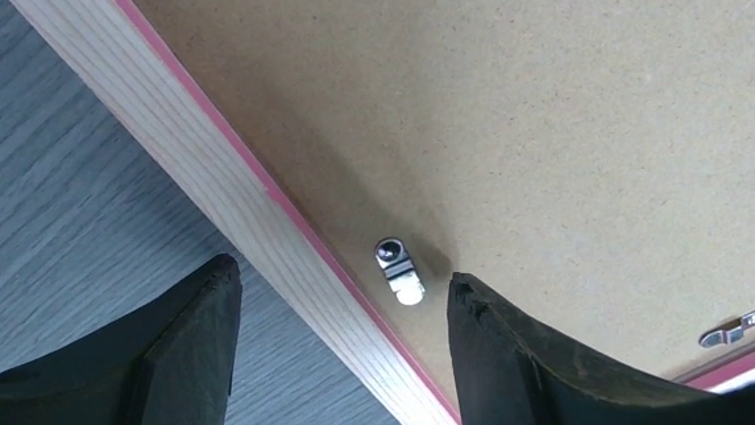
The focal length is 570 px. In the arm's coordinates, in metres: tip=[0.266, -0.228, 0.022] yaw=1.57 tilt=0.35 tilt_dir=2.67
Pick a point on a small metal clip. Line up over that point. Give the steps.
Small metal clip: pixel (393, 258)
Going straight down, the gripper lands at: (344, 279)
Error right in the image ≈ 0.014 m
Error up in the image ≈ 0.001 m
Image right, in the arm's axes = (cos(yaw), sin(yaw)) = (cos(1.57), sin(1.57)) = (0.001, 1.000)
Image up, in the arm's axes = (-sin(yaw), cos(yaw)) = (-1.000, 0.001)
Move = error right × image right + error up × image up = 0.014 × (0.001, 1.000) + 0.001 × (-1.000, 0.001) = (-0.001, 0.014) m
New position = tip + move = (0.266, -0.228) + (-0.001, 0.014) = (0.265, -0.214) m
Length of the move = √((-0.001)² + 0.014²) = 0.014 m
Already lined up (within 0.02 m)? 0.014 < 0.02, so yes
